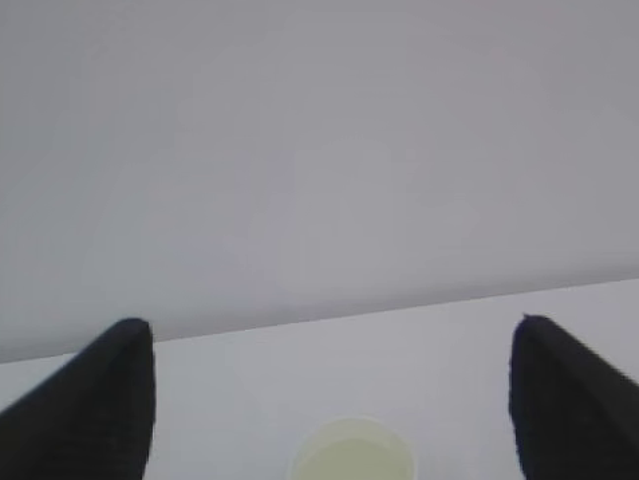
[INFO] lens-to-spot at pixel (x=390, y=333) distance: 56.8 centimetres.
[INFO] Distance (the spot at pixel (x=55, y=160), the spot at pixel (x=413, y=42)): 29.2 centimetres.
[INFO] the spot at pixel (x=413, y=42) observed depth: 49.9 centimetres.
[INFO] 3D distance between the spot at pixel (x=265, y=384) and the spot at pixel (x=452, y=323): 17.1 centimetres.
[INFO] the spot at pixel (x=481, y=58) depth estimate: 51.5 centimetres.
[INFO] the spot at pixel (x=602, y=0) camera depth: 50.2 centimetres.
